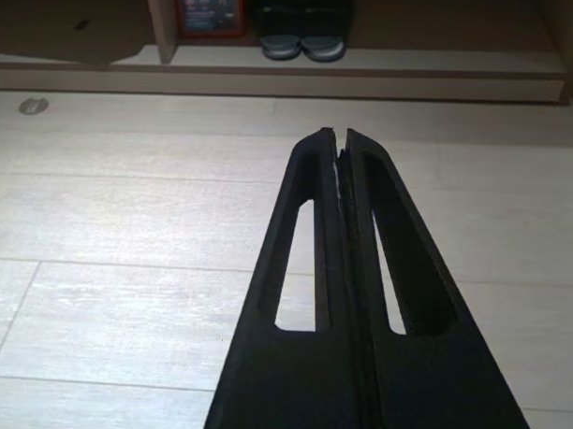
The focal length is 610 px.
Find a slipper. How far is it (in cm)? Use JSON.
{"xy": [330, 2], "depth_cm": 132.7}
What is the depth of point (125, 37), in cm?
130.0
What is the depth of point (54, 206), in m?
1.042
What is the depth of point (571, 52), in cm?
115.9
